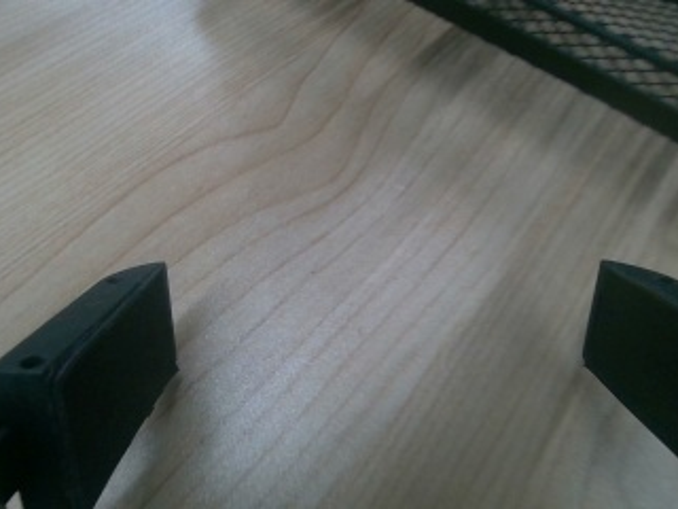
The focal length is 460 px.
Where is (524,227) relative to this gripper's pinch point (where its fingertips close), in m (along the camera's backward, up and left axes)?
(-0.006, 0.014, -0.041)

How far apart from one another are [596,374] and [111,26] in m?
0.17

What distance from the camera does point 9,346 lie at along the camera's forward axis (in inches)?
3.90

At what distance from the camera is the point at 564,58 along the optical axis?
0.10 meters

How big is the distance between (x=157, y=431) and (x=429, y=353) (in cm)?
6.0

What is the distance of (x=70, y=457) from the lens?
5.8 cm

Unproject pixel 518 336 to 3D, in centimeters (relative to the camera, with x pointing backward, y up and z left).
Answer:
(-10.6, -1.9, -4.1)

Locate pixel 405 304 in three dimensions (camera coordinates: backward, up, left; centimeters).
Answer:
(-10.9, -1.2, -1.6)

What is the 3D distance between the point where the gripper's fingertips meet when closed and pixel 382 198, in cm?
2.4

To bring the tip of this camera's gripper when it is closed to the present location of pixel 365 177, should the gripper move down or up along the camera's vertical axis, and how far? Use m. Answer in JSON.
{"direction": "up", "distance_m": 0.028}

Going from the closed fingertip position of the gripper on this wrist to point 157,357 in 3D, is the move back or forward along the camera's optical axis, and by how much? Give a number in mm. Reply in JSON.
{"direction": "back", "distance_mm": 34}

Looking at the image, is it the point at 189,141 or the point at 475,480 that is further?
the point at 189,141

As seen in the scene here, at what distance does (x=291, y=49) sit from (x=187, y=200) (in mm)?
63

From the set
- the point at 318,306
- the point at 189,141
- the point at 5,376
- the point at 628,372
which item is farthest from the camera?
the point at 189,141

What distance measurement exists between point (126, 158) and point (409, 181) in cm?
7.8

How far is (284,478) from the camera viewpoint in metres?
0.09

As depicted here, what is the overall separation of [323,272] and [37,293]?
0.220 feet

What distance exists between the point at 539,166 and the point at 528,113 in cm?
2.0

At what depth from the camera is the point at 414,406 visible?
0.10 meters

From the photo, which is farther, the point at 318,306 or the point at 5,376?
the point at 318,306

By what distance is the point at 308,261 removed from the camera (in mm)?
112

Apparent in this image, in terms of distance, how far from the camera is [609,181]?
12.8cm

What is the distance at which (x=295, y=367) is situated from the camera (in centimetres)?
10.0

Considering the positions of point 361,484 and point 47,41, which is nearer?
point 361,484

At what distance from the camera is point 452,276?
0.11 metres

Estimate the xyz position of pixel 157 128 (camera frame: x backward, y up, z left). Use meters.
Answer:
(-0.129, 0.036, 0.052)

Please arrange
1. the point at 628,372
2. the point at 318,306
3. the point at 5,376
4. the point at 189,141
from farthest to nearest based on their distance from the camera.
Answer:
1. the point at 189,141
2. the point at 318,306
3. the point at 628,372
4. the point at 5,376
